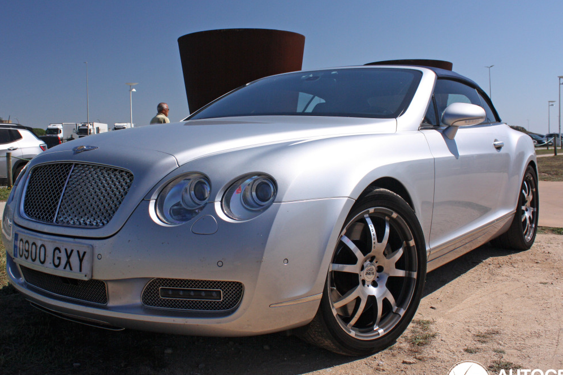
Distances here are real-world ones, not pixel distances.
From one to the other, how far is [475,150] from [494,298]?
3.05 ft

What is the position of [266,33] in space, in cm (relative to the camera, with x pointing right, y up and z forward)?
(-25, 256, 851)

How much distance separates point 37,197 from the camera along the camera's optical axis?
236cm

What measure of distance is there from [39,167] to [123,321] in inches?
37.0

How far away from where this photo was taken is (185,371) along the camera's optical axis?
7.38ft

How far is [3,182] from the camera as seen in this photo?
10.5m

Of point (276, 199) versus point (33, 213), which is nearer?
point (276, 199)

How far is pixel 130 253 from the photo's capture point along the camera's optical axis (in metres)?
1.94

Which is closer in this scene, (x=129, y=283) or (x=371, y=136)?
(x=129, y=283)

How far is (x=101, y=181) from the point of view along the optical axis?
213cm

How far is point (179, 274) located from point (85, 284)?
46cm

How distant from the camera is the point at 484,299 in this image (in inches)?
128

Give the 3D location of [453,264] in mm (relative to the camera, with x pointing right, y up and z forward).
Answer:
(1345, -605, 4145)

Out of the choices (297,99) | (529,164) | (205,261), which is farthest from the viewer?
(529,164)

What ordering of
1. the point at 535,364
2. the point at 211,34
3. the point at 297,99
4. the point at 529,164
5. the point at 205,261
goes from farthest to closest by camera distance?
the point at 211,34
the point at 529,164
the point at 297,99
the point at 535,364
the point at 205,261

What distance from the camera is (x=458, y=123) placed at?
3.09m

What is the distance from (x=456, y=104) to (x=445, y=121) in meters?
0.14

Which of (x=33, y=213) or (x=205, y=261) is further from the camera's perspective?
(x=33, y=213)

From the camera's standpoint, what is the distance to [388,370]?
229cm

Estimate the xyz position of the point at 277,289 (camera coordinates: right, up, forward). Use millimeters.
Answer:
(-16, -381, 1958)

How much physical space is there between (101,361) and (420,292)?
1.54m

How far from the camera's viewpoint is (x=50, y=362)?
228 cm

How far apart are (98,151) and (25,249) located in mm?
538
